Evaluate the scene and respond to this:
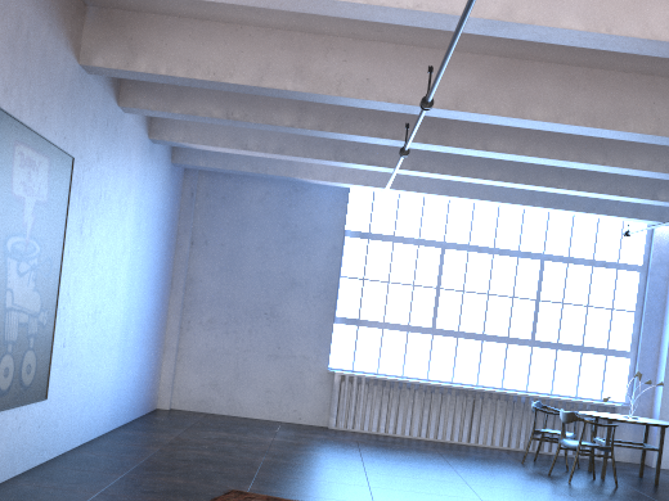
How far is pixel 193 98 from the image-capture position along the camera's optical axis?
11.7 m

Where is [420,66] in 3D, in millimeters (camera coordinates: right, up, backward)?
(729, 1566, -9929)

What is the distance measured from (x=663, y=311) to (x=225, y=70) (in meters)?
9.68

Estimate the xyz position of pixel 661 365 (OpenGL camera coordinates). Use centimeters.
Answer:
(490, -172, -1691)

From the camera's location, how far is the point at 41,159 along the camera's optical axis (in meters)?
8.95

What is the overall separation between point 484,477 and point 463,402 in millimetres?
4026

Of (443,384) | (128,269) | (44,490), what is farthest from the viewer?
(443,384)

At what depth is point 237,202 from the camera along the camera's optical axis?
56.6 feet

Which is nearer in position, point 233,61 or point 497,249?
point 233,61

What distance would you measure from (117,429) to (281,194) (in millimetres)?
5206

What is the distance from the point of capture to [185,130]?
13.7 meters

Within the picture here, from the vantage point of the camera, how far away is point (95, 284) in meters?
11.5

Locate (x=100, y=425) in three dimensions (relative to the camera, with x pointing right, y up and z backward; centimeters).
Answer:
(-259, -195, -1254)

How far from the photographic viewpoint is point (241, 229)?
56.5 feet

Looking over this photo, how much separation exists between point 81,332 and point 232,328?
6.14 metres

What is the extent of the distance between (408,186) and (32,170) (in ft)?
25.2

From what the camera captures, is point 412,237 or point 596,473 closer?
point 596,473

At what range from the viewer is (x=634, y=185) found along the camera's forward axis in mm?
13713

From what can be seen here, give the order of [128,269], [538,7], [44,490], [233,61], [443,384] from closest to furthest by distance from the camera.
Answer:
[538,7] → [44,490] → [233,61] → [128,269] → [443,384]

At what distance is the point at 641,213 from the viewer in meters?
15.7

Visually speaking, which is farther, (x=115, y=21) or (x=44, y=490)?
(x=115, y=21)

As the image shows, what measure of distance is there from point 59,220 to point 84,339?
1890mm

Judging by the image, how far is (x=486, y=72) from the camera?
32.6ft
